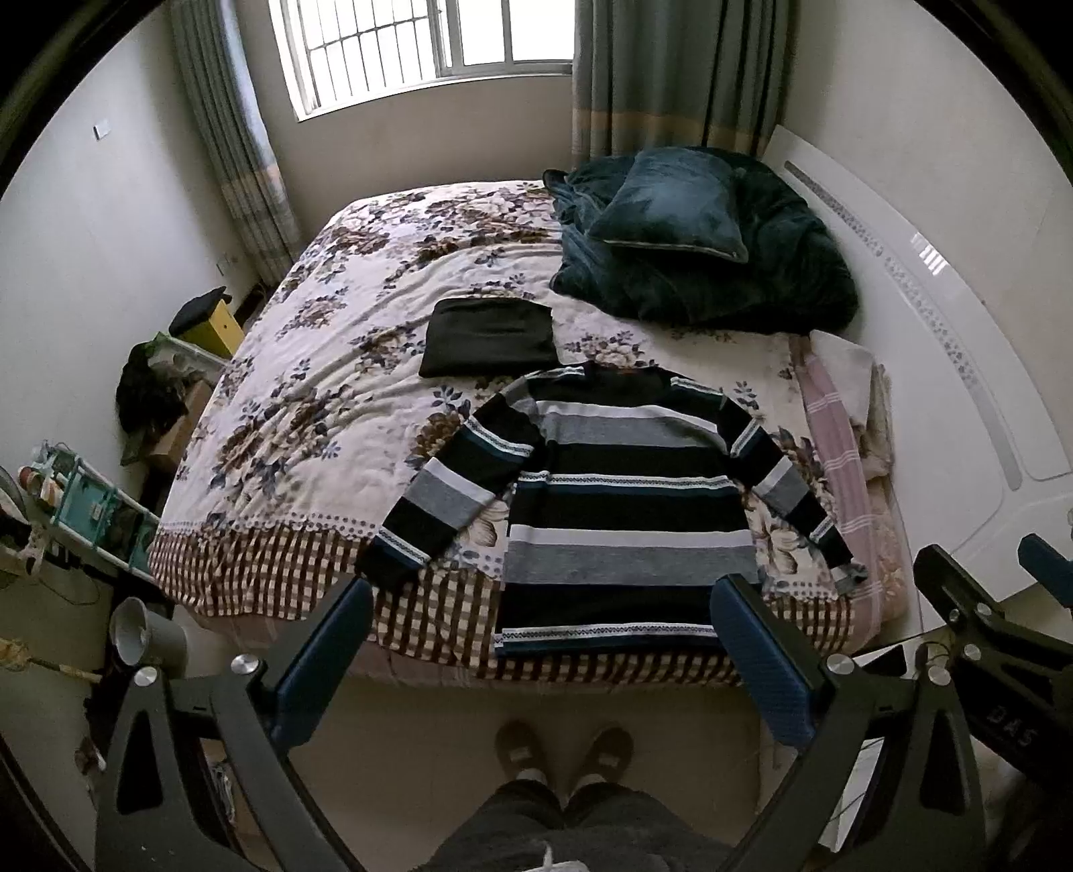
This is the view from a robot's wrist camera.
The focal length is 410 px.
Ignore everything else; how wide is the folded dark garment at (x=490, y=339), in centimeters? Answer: For the folded dark garment at (x=490, y=339), the width is 29.8 cm.
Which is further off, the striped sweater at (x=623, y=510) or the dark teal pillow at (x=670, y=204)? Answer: Comparing the dark teal pillow at (x=670, y=204) and the striped sweater at (x=623, y=510), the more distant object is the dark teal pillow.
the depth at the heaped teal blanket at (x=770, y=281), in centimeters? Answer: Measured from the camera, the heaped teal blanket at (x=770, y=281) is 86.6 cm away.
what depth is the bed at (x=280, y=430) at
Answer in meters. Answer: The bed at (x=280, y=430) has a depth from the camera of 0.839 m.
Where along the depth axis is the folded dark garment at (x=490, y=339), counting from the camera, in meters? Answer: The depth of the folded dark garment at (x=490, y=339) is 0.911 m.
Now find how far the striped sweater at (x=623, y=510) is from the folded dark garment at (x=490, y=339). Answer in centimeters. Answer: Between the folded dark garment at (x=490, y=339) and the striped sweater at (x=623, y=510), the distance is 48.2 cm.
